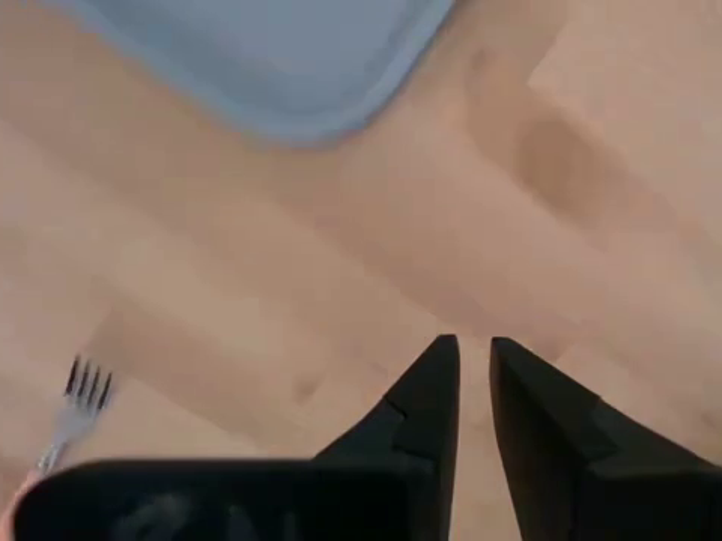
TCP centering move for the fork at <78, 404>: 9.3 inches to the left, 5.2 inches down
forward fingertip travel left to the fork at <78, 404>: 6.3 inches
